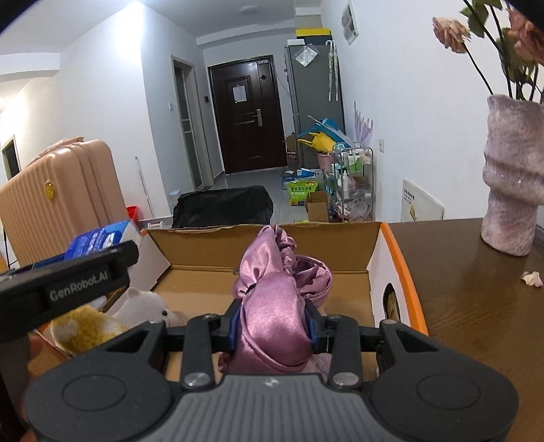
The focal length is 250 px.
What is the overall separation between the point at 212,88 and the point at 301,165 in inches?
98.09

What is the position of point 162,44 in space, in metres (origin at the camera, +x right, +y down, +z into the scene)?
(-1.333, -2.428, 2.118)

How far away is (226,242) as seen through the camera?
1.041 feet

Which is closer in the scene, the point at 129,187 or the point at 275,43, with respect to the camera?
the point at 129,187

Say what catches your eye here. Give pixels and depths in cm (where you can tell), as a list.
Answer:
- open cardboard box [370, 251]: 28.0 cm
- small pale petal [532, 278]
- mottled pink vase [513, 176]
- pink satin cloth [275, 306]: 10.8 cm
- dark brown wooden table [476, 306]: 20.8 cm

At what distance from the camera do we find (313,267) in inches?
6.32

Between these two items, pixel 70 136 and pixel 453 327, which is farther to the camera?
pixel 70 136

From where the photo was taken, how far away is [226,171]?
4.528 m

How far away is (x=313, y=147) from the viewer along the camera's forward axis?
7.644ft

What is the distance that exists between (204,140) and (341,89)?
2.173 meters

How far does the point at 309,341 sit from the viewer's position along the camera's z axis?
0.098 metres

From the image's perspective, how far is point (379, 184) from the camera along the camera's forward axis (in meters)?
1.618

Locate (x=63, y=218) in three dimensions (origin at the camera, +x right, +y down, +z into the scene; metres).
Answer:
(-0.326, -0.041, 0.292)

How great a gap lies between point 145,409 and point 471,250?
0.417 metres

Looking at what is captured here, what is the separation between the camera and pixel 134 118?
2.065 metres

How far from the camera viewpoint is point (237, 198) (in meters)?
1.077

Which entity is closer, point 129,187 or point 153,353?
point 153,353

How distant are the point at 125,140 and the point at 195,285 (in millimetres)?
2616
